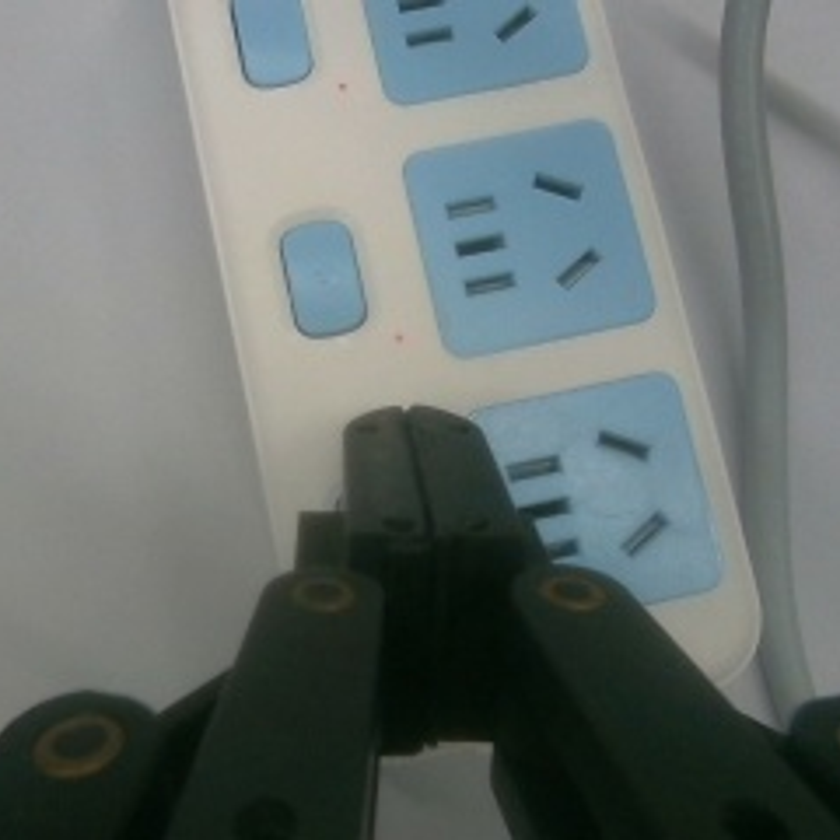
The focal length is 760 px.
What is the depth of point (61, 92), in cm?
15.2
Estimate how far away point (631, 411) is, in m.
0.116
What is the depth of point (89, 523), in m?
0.143
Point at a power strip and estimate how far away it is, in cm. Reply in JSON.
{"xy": [299, 173], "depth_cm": 12.1}
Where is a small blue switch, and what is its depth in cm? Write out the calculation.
Position in the image: (323, 274)
Edges: (308, 221), (336, 333)
Size in the image = √((336 - 308)² + (333 - 221)²) = 115 px
True size ≈ 1.8 cm
Distance from the camera = focal length × true size / size in the image = 760 × 1.8 / 115 = 11.9 cm
